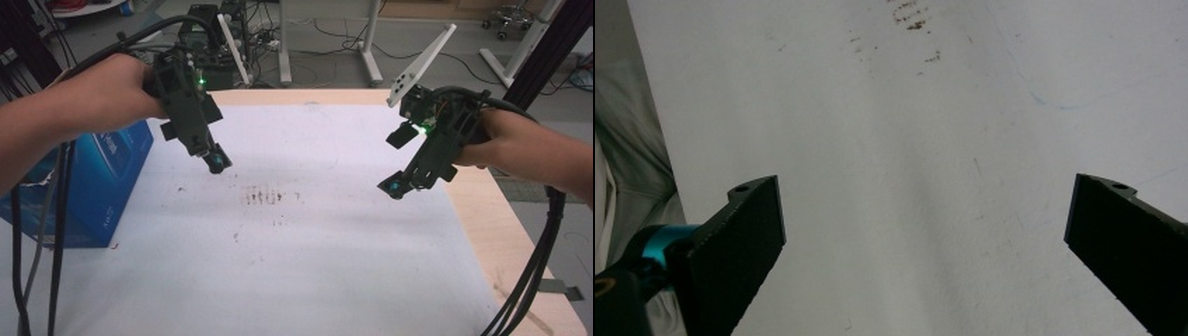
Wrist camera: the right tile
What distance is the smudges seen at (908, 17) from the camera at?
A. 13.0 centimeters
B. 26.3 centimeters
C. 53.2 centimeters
B

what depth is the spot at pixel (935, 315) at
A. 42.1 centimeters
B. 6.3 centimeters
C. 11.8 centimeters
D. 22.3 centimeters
D

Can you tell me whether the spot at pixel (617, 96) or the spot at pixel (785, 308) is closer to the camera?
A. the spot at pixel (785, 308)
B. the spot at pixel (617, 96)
A

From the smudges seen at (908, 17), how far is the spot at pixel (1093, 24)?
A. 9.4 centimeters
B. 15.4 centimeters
B

